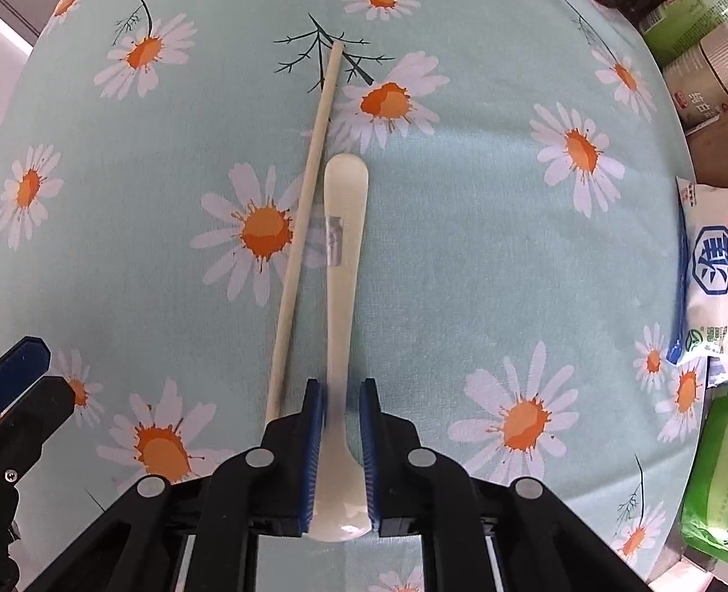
Input: In the actual world, pixel [72, 193] is how far from pixel [558, 45]?
Output: About 10.9 inches
Input: Find the depth of pixel [558, 45].
Output: About 5.7 inches
Input: how far away is pixel [72, 193] from the camera in this shot
Output: About 4.7 inches
